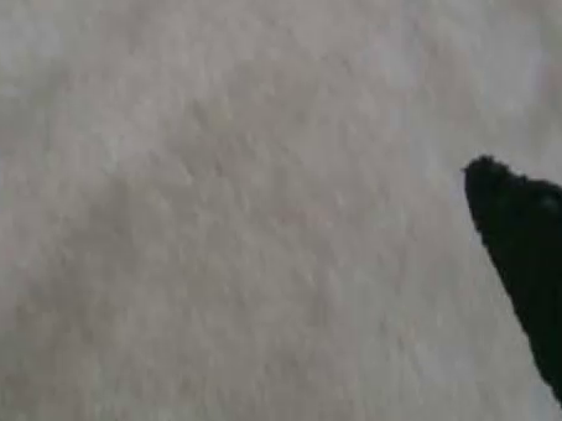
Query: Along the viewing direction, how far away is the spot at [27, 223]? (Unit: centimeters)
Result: 30.8 cm.
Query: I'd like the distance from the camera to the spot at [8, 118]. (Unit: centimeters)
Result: 32.1 cm.
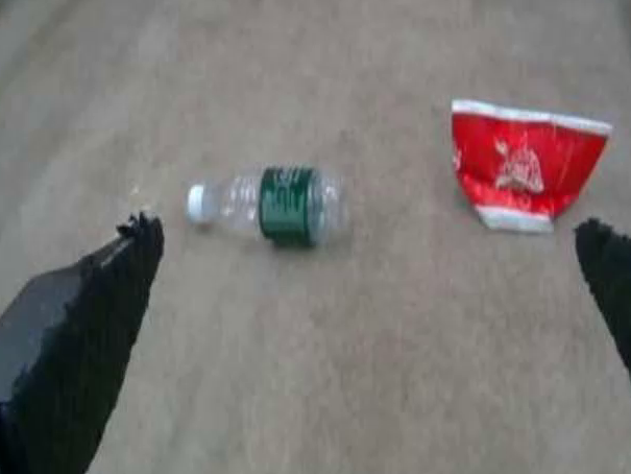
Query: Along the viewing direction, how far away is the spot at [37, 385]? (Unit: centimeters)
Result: 7.4 cm.
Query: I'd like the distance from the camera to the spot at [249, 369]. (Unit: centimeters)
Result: 47.9 cm.
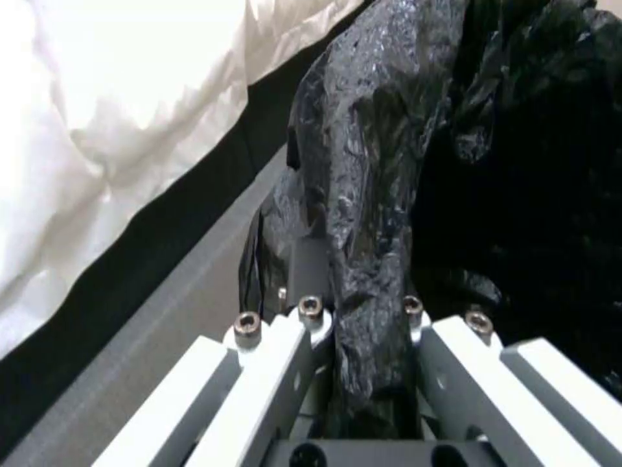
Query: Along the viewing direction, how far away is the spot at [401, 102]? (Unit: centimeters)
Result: 10.7 cm.
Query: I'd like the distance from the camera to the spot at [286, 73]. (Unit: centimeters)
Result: 60.4 cm.
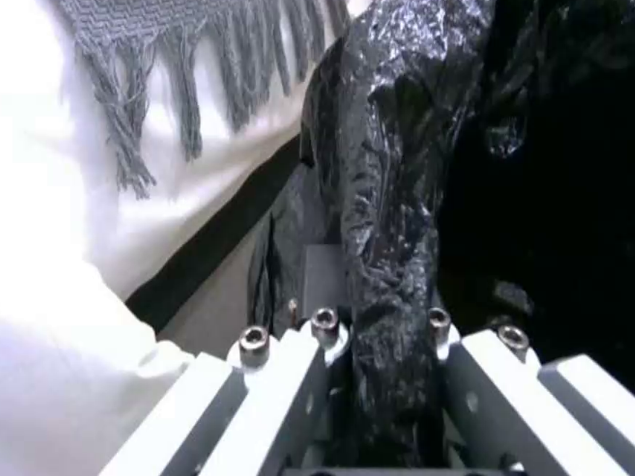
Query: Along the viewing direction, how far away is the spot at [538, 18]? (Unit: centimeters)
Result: 15.8 cm.
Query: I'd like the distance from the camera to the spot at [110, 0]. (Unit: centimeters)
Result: 28.8 cm.
